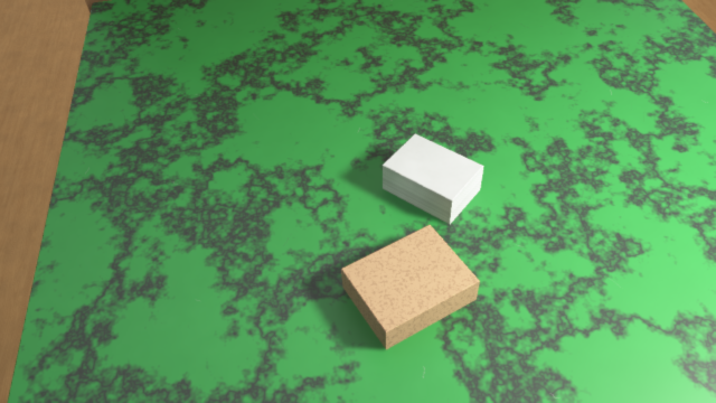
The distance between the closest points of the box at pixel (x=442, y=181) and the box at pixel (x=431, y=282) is 3.9 centimetres.
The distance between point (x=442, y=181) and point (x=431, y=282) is 13.8 centimetres.
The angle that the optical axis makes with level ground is 48°.
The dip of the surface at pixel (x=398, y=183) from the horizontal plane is 90°.
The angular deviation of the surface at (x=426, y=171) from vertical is 90°.
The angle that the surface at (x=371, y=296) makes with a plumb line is 90°.
